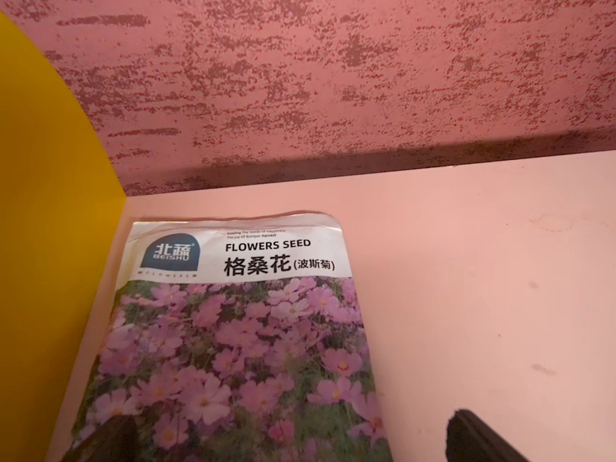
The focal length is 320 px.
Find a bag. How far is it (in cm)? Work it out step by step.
Position in the image: (234, 361)
Endpoints: (87, 386), (371, 373)
Apparent span = √((371 − 87)² + (386 − 373)²) = 284 px
Physical span ≈ 10.1 cm
Distance = focal length × physical span / apparent span = 320 × 10.1 / 284 = 11.4 cm
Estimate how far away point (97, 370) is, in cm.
11.5
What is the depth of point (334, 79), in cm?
29.7
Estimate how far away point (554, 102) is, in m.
0.349
